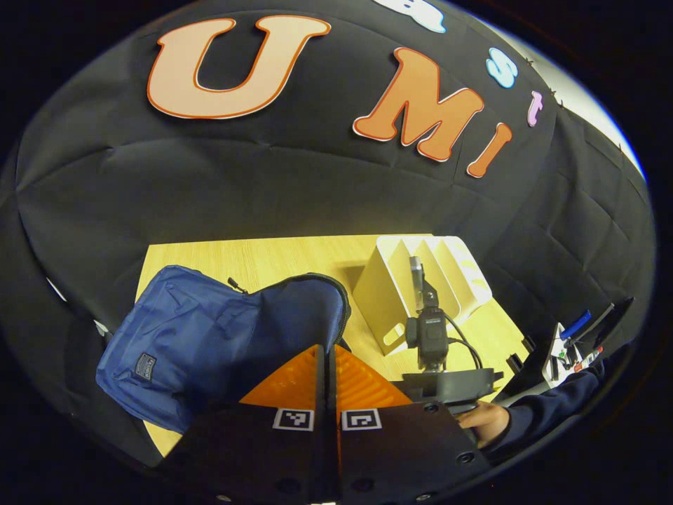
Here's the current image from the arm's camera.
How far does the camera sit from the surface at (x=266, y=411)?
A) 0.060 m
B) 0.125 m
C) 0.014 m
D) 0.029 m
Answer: A
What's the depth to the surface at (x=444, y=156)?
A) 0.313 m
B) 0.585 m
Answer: B
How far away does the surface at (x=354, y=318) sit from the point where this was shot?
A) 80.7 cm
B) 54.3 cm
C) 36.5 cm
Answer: B
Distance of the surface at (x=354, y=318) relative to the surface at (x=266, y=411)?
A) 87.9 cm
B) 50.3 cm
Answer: B
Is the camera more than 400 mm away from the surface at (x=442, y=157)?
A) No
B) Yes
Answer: B
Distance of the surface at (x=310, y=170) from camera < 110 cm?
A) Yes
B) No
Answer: A
